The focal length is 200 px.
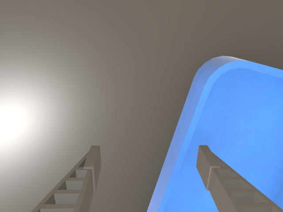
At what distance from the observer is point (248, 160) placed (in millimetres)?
159

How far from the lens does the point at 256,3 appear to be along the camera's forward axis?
12.3cm

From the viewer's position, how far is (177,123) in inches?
5.88

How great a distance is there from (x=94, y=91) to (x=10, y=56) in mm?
57

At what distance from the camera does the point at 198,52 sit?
13.2 centimetres

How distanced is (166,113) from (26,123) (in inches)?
4.04

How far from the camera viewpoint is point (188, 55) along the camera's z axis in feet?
0.435

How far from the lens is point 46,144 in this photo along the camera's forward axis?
0.497 ft

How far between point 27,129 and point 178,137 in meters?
0.110

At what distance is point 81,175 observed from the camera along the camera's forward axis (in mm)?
103

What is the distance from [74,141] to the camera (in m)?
0.151

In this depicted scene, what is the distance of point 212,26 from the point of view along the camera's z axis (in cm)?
12.7

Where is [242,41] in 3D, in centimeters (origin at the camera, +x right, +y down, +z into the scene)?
(6.5, -4.2, 13.1)

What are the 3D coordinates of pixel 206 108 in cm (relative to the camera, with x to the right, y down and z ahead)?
(4.6, 0.1, 14.3)

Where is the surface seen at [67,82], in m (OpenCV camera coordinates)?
(-0.050, -0.016, 0.136)

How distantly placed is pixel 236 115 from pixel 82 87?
0.363ft
